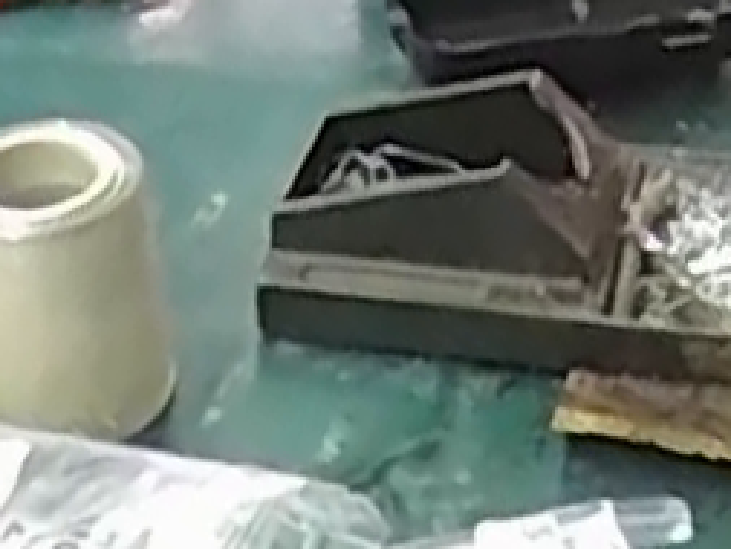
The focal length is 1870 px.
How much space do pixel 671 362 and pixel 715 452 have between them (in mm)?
32

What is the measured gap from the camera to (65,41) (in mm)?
593

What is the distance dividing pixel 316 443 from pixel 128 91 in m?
0.171

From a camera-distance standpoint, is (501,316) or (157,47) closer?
(501,316)

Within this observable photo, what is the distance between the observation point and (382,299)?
464mm

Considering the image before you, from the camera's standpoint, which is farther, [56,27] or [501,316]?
[56,27]

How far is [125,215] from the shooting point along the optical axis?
0.421m

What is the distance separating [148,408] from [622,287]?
0.396ft

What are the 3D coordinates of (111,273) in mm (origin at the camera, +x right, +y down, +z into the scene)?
(-58, 0, 423)

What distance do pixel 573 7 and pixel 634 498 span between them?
19.8cm

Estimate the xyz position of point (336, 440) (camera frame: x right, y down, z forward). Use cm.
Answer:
(-0.7, 4.0, 44.7)

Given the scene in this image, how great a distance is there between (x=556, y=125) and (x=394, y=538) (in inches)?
4.94

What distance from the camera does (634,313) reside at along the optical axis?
46.2cm

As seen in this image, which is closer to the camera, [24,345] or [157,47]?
[24,345]

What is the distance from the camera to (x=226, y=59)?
0.588 metres

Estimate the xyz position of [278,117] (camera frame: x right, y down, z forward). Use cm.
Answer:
(-2.6, -4.8, 56.1)

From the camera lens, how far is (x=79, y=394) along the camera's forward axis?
44.0 centimetres

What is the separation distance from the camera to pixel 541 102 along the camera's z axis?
0.482 m

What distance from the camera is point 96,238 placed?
416 millimetres

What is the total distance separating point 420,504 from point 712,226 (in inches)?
4.64

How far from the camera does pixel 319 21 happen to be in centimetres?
60.9
